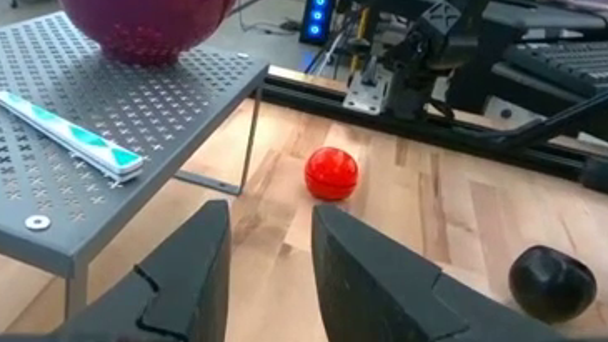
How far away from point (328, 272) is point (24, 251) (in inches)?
6.41

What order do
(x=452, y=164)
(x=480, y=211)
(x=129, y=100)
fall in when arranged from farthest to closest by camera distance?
(x=452, y=164)
(x=480, y=211)
(x=129, y=100)

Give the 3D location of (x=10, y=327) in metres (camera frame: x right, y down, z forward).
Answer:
(-0.195, 0.105, 0.342)

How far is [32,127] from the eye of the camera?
286 mm

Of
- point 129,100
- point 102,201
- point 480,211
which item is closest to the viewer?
point 102,201

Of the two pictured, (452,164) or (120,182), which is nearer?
(120,182)

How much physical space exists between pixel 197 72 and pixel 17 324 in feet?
0.751

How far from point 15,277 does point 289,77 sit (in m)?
0.573

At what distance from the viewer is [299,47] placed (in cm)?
303.1

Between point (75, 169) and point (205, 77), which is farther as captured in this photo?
point (205, 77)

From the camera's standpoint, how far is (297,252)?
49.4 centimetres

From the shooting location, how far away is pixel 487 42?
3.433ft

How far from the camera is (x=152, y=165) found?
0.284 metres

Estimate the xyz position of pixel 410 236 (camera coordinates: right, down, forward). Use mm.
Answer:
(103, 63, 564)

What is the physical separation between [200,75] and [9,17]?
2.760 metres

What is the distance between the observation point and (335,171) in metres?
0.575

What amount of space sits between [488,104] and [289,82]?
1.508 feet

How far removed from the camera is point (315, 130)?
74.0 cm

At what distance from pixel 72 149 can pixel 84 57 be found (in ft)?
0.553

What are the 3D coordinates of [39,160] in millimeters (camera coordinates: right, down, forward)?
(-135, -5, 259)

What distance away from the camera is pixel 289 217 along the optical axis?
54.0 cm

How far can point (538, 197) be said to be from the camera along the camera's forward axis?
700 mm

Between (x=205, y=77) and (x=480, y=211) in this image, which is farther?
(x=480, y=211)
